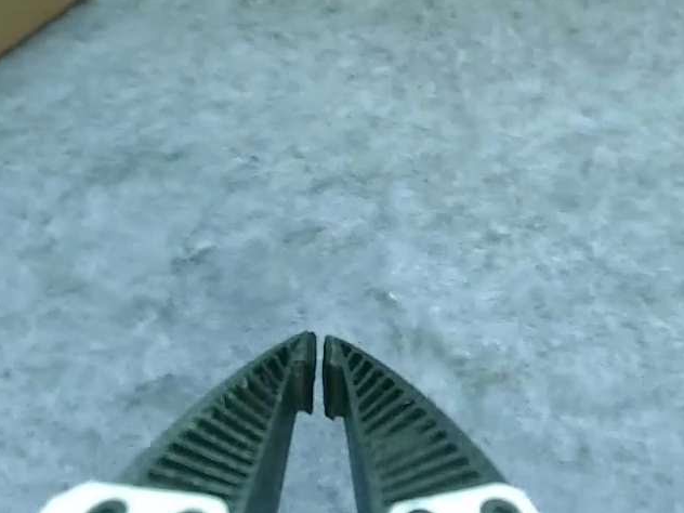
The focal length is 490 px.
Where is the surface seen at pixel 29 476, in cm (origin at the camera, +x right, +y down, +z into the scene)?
(-10.1, 7.1, 16.0)

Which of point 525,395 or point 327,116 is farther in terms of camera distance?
point 327,116

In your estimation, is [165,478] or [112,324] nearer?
[165,478]

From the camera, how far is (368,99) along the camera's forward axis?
20.3cm

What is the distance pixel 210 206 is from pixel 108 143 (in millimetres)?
60

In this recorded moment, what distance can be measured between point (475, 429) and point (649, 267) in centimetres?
7.9

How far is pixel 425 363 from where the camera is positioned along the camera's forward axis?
156 millimetres

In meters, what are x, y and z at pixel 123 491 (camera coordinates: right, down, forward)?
(-0.032, 0.035, 0.074)

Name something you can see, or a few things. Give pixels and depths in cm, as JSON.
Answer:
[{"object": "box", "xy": [22, 17], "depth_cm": 23.6}]

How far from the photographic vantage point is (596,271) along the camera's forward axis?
161mm

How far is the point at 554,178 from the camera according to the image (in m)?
0.176

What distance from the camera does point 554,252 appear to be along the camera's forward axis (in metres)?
0.165

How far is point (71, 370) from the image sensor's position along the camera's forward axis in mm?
172

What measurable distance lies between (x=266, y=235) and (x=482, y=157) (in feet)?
0.284

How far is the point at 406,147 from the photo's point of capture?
19.0cm

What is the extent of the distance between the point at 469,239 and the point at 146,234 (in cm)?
12.2

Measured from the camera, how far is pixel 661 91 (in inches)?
7.26

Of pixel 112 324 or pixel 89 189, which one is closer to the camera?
pixel 112 324
